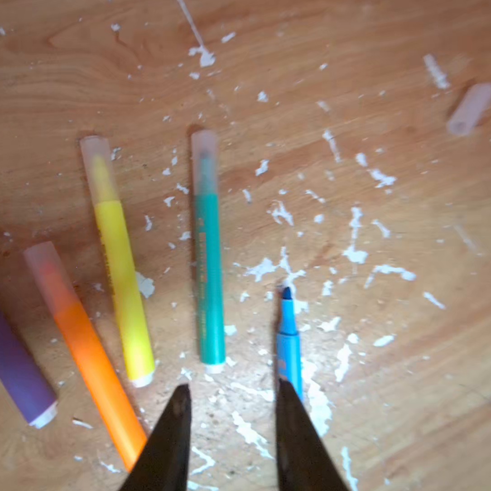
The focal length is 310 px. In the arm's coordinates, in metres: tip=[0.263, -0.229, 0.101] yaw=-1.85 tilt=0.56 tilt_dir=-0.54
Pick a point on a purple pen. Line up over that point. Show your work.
Purple pen: at (19, 374)
Going straight down, the gripper lands at: (202, 329)
Error right in the image ≈ -0.096 m
Error up in the image ≈ -0.017 m
Image right, in the arm's axes = (cos(yaw), sin(yaw)) = (cos(-1.85), sin(-1.85)) = (-0.276, -0.961)
Image up, in the arm's axes = (-sin(yaw), cos(yaw)) = (0.961, -0.276)
Move = error right · image right + error up · image up = -0.096 · (-0.276, -0.961) + (-0.017) · (0.961, -0.276) = (0.010, 0.097) m
Goal = tip + move = (0.263, -0.229) + (0.010, 0.097) = (0.273, -0.132) m
Distance to move = √(0.010² + 0.097²) = 0.098 m
Lined up to begin with (within 0.02 m)? 0.098 ≥ 0.02, so no
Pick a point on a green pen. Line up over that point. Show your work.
Green pen: at (204, 140)
Going straight down, the gripper lands at: (202, 329)
Error right in the image ≈ 0.001 m
Error up in the image ≈ 0.106 m
Image right, in the arm's axes = (cos(yaw), sin(yaw)) = (cos(-1.85), sin(-1.85)) = (-0.276, -0.961)
Image up, in the arm's axes = (-sin(yaw), cos(yaw)) = (0.961, -0.276)
Move = error right · image right + error up · image up = 0.001 · (-0.276, -0.961) + 0.106 · (0.961, -0.276) = (0.102, -0.030) m
Goal = tip + move = (0.263, -0.229) + (0.102, -0.030) = (0.365, -0.259) m
Distance to move = √(0.102² + (-0.030)²) = 0.106 m
Lined up to begin with (within 0.02 m)? 0.106 ≥ 0.02, so no
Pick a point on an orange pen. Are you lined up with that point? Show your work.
Orange pen: at (44, 261)
Going straight down, the gripper lands at: (202, 329)
Error right in the image ≈ -0.086 m
Error up in the image ≈ 0.038 m
Image right, in the arm's axes = (cos(yaw), sin(yaw)) = (cos(-1.85), sin(-1.85)) = (-0.276, -0.961)
Image up, in the arm's axes = (-sin(yaw), cos(yaw)) = (0.961, -0.276)
Move = error right · image right + error up · image up = -0.086 · (-0.276, -0.961) + 0.038 · (0.961, -0.276) = (0.060, 0.072) m
Goal = tip + move = (0.263, -0.229) + (0.060, 0.072) = (0.323, -0.157) m
Distance to move = √(0.060² + 0.072²) = 0.094 m
Lined up (within 0.02 m)? 0.094 ≥ 0.02, so no
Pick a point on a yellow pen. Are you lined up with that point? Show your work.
Yellow pen: at (95, 146)
Going straight down, the gripper lands at: (202, 329)
Error right in the image ≈ -0.061 m
Error up in the image ≈ 0.098 m
Image right, in the arm's axes = (cos(yaw), sin(yaw)) = (cos(-1.85), sin(-1.85)) = (-0.276, -0.961)
Image up, in the arm's axes = (-sin(yaw), cos(yaw)) = (0.961, -0.276)
Move = error right · image right + error up · image up = -0.061 · (-0.276, -0.961) + 0.098 · (0.961, -0.276) = (0.111, 0.032) m
Goal = tip + move = (0.263, -0.229) + (0.111, 0.032) = (0.374, -0.197) m
Distance to move = √(0.111² + 0.032²) = 0.116 m
Lined up (within 0.02 m)? 0.116 ≥ 0.02, so no
